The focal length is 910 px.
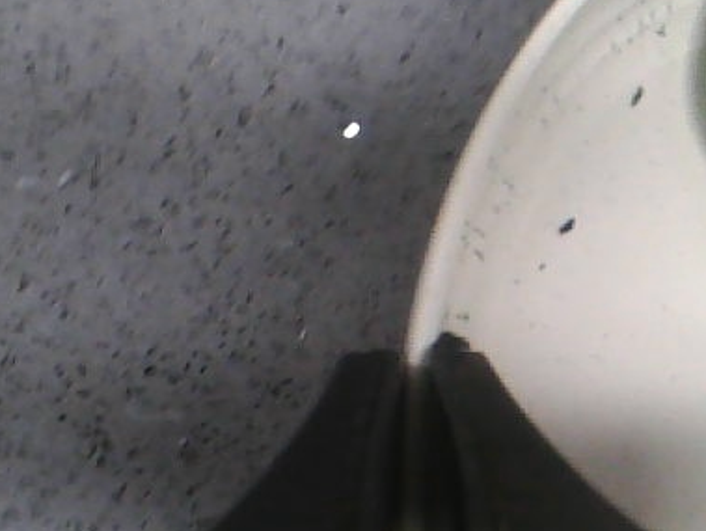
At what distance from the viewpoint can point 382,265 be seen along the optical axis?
23.1 centimetres

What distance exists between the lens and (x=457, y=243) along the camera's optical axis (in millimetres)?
135

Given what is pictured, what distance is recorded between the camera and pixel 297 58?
0.24m

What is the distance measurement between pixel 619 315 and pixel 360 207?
8.6 centimetres

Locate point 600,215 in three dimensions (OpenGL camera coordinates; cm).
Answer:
(4.5, 0.9, -16.2)

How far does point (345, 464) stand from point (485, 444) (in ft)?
0.05

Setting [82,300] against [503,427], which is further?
[82,300]

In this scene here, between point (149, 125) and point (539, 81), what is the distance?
11.2 cm

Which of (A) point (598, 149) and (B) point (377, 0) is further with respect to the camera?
(B) point (377, 0)

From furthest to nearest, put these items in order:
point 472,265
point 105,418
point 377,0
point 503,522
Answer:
point 377,0 > point 105,418 > point 472,265 > point 503,522

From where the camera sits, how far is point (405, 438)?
0.12 m

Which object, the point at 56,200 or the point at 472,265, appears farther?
the point at 56,200

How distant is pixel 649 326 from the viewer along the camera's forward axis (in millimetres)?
167

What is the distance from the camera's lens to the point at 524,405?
0.498 ft

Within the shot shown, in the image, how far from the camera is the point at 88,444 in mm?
218

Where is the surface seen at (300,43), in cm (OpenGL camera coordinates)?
(-1.4, 5.8, -23.7)

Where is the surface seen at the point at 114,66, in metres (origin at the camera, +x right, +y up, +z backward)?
(-0.059, 0.050, -0.230)

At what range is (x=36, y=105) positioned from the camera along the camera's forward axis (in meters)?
0.23

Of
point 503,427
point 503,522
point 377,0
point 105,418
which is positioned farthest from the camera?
point 377,0

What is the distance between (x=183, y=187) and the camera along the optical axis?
0.749 feet

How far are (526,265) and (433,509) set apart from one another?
51 millimetres

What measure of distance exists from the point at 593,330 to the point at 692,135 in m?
0.04
